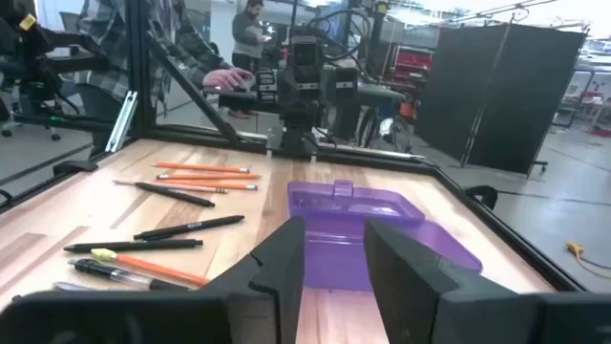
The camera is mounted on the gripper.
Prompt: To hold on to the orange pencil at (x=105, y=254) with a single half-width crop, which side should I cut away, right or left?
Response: right

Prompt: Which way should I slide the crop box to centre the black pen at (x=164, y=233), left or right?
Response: left

